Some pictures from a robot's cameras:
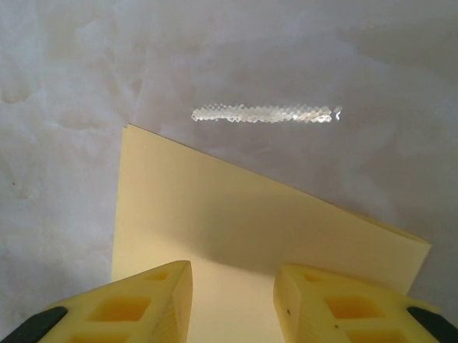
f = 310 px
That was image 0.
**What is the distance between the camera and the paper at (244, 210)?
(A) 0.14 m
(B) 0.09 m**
B

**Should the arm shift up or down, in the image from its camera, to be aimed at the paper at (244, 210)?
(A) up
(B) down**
A

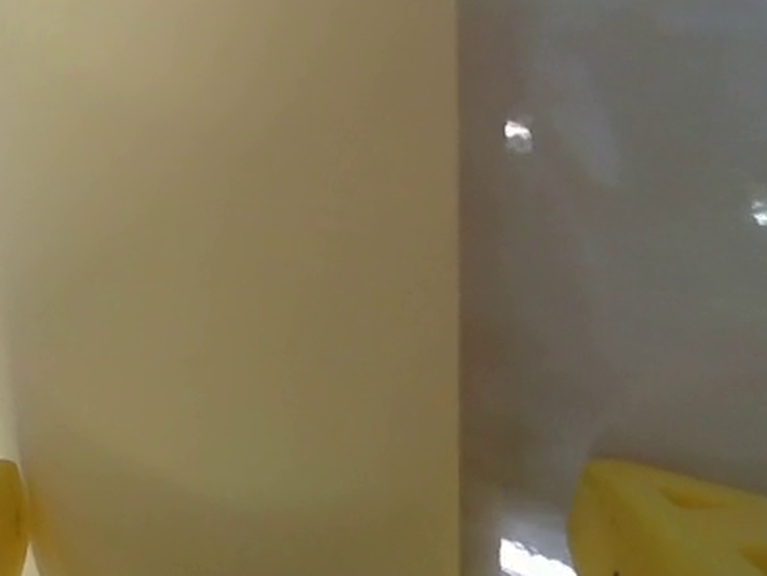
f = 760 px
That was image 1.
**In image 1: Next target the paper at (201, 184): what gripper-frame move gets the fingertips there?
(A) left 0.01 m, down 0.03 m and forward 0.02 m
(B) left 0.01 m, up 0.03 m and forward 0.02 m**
B

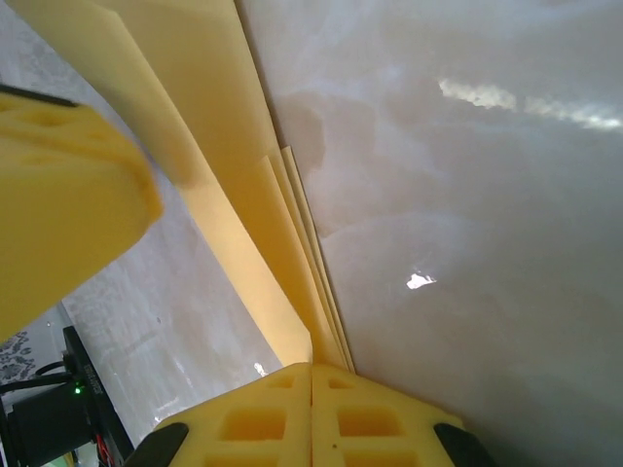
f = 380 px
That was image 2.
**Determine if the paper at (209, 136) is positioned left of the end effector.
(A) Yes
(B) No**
A

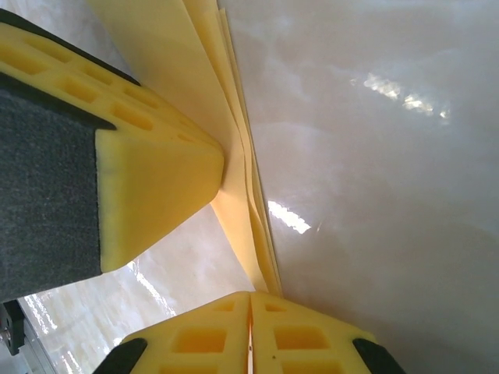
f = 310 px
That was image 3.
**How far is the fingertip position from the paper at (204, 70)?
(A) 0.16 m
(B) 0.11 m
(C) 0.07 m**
C

